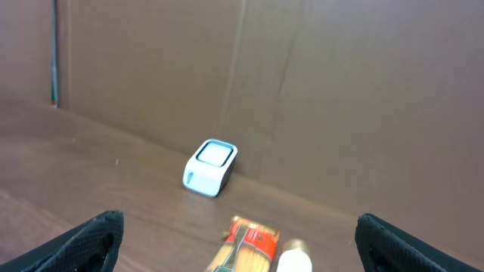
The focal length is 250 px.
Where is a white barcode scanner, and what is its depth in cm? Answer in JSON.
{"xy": [209, 167], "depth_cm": 54.5}
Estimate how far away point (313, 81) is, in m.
0.570
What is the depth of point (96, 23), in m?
0.812
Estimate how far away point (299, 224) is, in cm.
51.6
